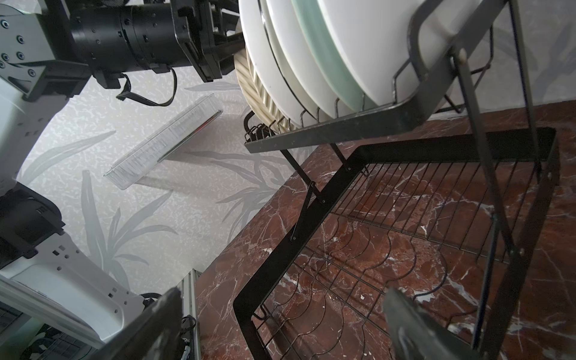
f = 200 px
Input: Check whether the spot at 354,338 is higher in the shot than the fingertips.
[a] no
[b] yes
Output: [a]
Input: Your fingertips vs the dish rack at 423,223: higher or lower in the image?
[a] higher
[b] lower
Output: [b]
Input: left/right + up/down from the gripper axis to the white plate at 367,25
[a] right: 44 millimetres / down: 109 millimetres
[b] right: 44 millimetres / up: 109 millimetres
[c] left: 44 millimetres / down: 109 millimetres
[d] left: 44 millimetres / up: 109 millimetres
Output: [b]
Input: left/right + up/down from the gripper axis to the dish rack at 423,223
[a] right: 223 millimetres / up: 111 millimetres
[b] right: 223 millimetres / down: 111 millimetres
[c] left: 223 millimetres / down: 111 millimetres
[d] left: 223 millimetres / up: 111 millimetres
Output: [b]
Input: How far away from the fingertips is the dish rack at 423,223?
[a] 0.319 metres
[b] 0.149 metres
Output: [a]
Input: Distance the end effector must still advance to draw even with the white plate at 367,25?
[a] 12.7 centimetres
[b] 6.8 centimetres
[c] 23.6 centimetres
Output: [b]
